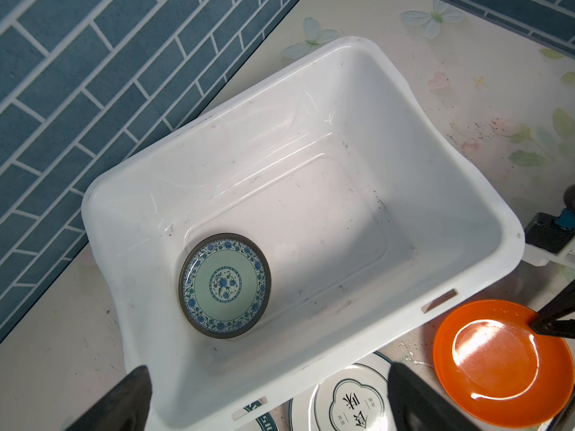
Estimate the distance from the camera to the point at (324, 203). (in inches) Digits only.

16.7

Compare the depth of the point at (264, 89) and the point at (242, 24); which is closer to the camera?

point at (264, 89)

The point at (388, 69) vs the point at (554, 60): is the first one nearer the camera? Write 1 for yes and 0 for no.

1

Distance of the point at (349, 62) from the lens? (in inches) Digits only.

13.5

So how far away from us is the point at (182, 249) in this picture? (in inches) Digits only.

16.3

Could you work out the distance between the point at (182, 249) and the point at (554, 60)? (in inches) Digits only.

28.2

